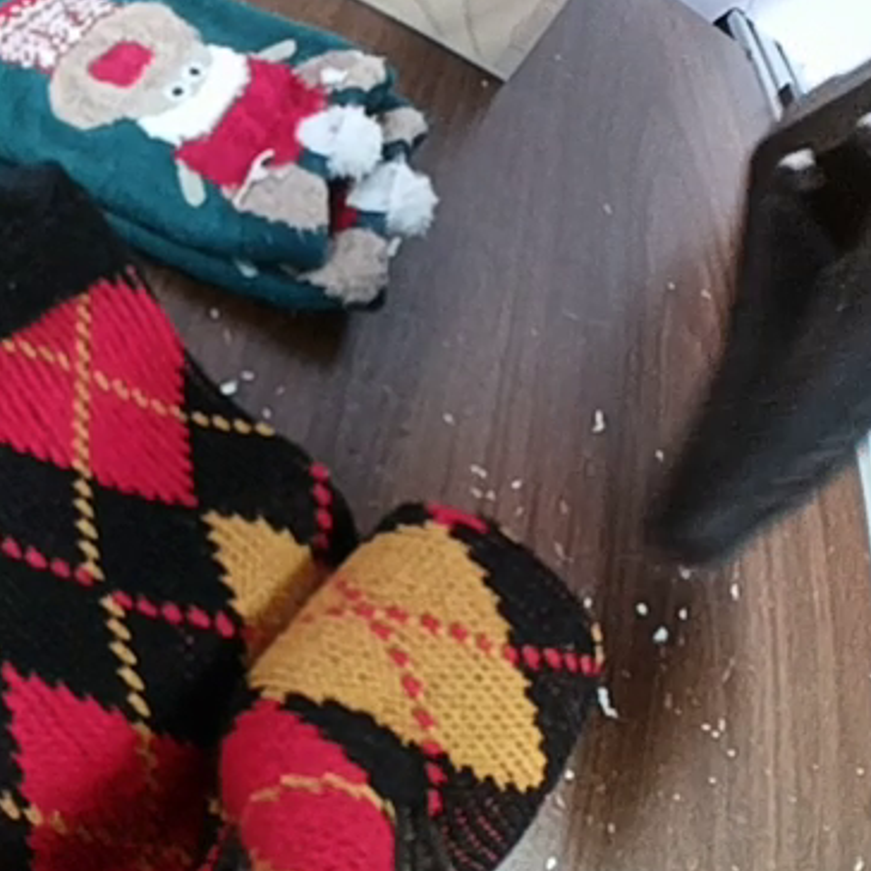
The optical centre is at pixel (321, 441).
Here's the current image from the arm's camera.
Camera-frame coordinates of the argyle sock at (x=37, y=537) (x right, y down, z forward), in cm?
(-3.9, 1.3, 10.5)

